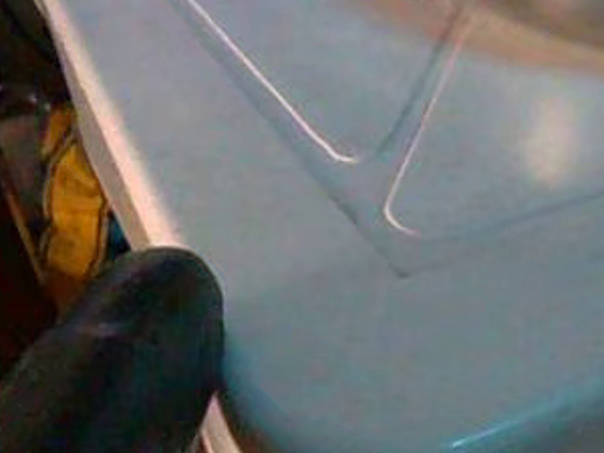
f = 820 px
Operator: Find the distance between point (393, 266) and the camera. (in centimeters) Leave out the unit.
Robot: 12
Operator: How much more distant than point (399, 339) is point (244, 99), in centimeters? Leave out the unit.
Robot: 6
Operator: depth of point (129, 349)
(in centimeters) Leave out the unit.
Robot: 8
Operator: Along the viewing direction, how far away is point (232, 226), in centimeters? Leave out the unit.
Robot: 13
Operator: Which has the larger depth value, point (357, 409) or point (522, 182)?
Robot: point (522, 182)
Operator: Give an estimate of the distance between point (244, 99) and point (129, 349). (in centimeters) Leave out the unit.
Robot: 10
